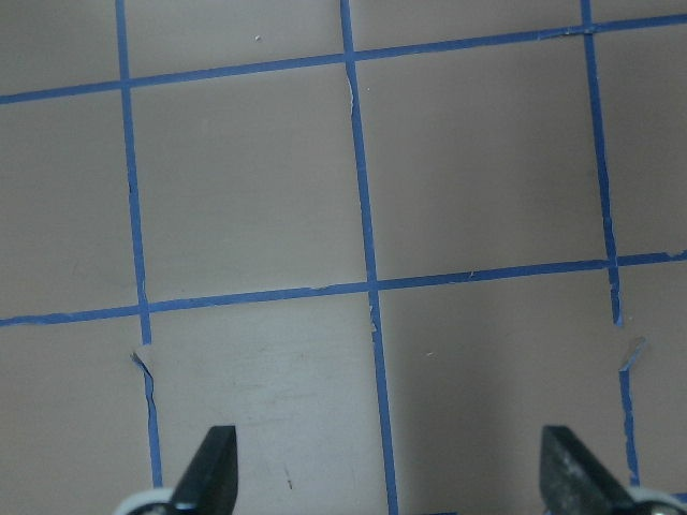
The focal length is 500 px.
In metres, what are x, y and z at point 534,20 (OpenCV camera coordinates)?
(0.192, -0.244, 0.508)

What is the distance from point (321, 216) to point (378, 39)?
0.193 metres

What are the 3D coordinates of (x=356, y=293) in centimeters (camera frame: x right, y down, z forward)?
(1.1, 3.5, 51.3)

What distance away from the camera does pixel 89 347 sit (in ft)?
1.726

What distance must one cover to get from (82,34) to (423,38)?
0.364 metres

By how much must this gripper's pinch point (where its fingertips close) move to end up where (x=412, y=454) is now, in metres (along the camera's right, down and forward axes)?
(0.055, 0.141, 0.347)

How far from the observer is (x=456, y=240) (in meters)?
0.509

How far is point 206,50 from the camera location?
1.723 ft

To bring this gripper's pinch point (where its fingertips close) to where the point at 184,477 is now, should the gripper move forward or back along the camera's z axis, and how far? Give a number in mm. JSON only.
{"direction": "back", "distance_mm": 42}

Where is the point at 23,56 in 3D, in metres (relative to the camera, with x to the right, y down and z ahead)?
(-0.349, -0.220, 0.535)

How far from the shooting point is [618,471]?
496mm

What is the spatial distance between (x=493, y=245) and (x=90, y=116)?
0.445 meters

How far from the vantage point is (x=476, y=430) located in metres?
0.504

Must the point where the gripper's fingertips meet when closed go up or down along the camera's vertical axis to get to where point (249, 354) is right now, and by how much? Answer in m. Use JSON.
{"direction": "down", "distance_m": 0.042}

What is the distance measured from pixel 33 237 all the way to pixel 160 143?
17.0cm

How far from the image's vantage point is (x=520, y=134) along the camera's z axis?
19.96 inches

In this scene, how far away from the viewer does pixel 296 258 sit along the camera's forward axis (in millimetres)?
517

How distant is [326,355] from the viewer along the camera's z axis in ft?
1.684

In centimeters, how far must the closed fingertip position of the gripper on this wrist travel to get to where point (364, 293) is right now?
35.3

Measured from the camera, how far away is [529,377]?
1.648 ft

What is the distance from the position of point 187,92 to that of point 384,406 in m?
0.387

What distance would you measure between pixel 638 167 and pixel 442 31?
0.241 meters
